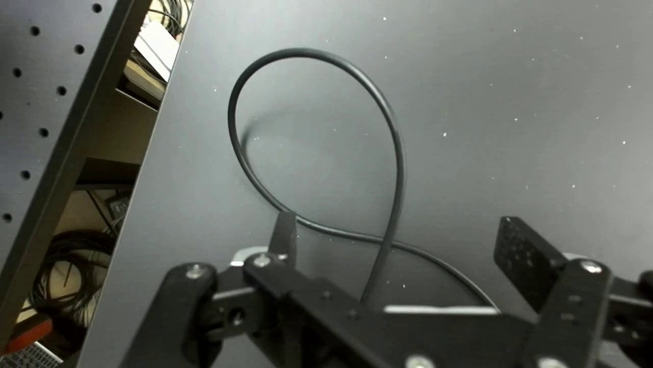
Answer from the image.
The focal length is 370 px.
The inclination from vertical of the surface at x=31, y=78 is 89°.
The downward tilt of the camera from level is 85°.
